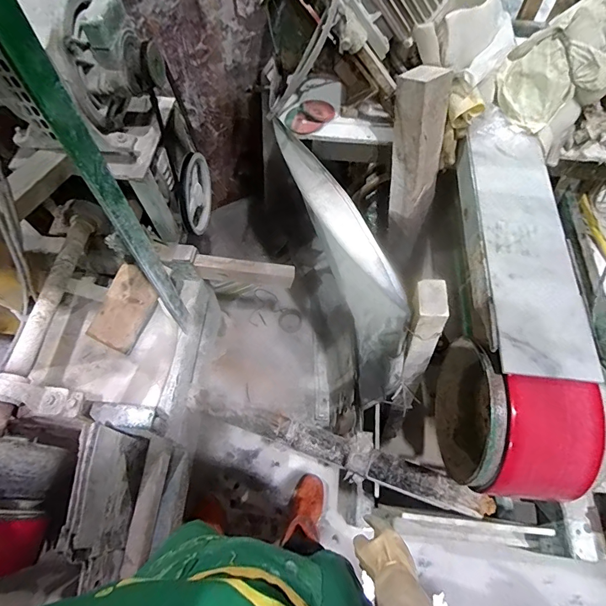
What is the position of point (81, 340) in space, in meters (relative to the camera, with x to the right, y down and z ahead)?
(-0.566, 0.095, 0.971)

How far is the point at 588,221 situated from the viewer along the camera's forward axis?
1673 mm

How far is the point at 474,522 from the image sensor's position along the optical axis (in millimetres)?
779

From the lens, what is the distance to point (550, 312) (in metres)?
0.639

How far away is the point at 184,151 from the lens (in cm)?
101.0

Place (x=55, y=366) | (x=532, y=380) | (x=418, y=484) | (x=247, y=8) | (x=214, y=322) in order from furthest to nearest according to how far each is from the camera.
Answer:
(x=214, y=322) → (x=247, y=8) → (x=55, y=366) → (x=418, y=484) → (x=532, y=380)

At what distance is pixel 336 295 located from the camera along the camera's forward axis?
1.415m

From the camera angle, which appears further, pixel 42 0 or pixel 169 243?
pixel 169 243

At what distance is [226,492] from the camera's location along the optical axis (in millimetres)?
1191

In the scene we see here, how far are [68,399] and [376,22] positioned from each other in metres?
0.966

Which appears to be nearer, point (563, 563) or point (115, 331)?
point (115, 331)

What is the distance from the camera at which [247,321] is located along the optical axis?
4.829ft

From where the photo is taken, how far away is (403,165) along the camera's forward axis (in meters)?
0.895

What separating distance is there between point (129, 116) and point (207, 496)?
3.552 feet

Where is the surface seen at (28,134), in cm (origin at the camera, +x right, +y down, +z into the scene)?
(-53.9, -33.2, 74.8)

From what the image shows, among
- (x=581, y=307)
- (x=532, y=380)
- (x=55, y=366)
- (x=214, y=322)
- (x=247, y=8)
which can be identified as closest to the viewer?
(x=532, y=380)

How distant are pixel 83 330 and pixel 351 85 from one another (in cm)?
92.7

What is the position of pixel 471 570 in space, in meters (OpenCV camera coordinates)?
(0.489, 0.775, 1.103)

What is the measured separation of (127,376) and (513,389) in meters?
0.838

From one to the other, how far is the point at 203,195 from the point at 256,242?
1.946 feet

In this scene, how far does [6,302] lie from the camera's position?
3.011 feet

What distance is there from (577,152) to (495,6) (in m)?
0.388

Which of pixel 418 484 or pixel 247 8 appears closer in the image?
pixel 418 484
